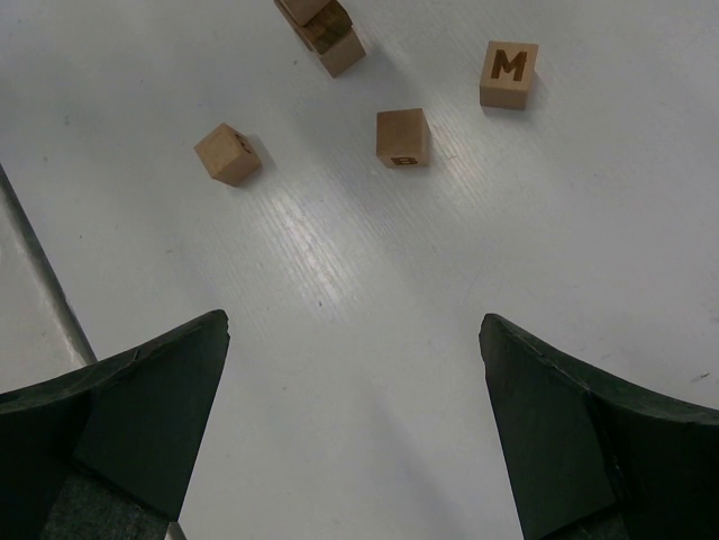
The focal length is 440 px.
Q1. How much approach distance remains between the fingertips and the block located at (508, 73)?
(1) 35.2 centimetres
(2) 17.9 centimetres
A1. 2

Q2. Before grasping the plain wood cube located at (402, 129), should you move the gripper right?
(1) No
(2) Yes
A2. 2

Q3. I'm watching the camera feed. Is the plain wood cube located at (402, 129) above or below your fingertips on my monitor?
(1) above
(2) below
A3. 1

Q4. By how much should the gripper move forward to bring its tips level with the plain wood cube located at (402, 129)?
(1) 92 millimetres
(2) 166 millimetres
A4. 2

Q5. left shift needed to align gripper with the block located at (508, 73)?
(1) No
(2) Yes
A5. 1

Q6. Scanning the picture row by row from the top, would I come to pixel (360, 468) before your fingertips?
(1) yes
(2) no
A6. 2

